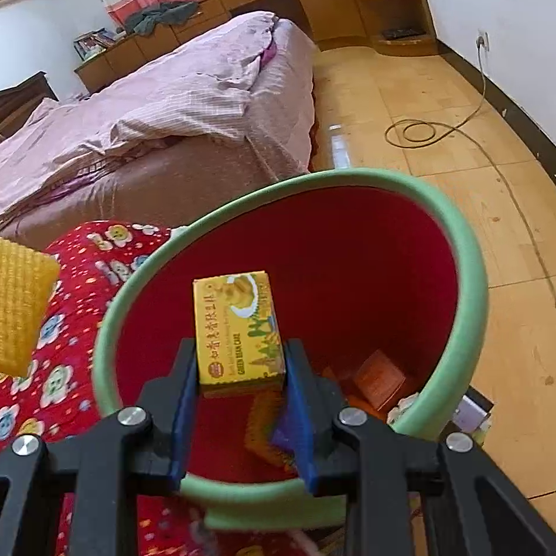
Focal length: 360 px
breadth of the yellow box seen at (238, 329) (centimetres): 2.6
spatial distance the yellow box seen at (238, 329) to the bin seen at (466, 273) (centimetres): 10.9
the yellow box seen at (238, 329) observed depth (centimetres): 11.3
